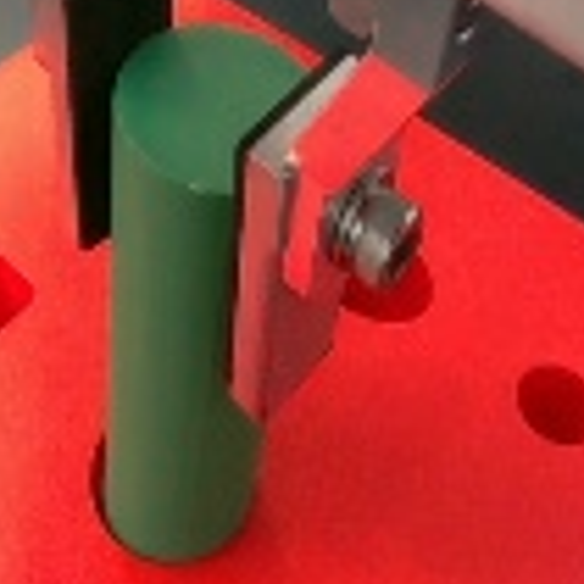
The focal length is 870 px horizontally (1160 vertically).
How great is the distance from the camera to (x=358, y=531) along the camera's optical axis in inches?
7.12

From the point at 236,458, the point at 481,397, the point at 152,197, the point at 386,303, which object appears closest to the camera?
the point at 152,197

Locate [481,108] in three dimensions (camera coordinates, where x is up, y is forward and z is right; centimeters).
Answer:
(4.6, 32.3, 6.4)

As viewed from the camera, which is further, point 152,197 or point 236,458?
point 236,458

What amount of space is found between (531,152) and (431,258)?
10.2cm

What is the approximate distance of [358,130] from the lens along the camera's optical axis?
0.115m

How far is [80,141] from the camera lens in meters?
0.140

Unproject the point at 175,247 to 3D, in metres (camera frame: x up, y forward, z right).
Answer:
(0.005, 0.131, -0.018)

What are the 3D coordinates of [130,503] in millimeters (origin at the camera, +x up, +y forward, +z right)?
(-31, 166, -31)

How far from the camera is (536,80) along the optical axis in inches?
12.01

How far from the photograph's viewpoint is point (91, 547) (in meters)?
0.172

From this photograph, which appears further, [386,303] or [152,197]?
[386,303]

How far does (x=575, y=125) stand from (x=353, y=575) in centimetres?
17.0

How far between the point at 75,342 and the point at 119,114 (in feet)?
0.271

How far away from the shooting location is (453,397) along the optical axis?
0.668ft

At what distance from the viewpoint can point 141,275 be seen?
13.7 centimetres

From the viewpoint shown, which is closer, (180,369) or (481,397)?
(180,369)

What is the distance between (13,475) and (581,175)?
20.7cm

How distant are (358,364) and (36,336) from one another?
0.077 metres

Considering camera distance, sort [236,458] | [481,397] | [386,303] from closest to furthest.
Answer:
[236,458]
[481,397]
[386,303]

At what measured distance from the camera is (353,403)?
20.0 centimetres

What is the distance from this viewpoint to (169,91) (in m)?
0.136

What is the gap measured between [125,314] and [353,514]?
0.064 metres
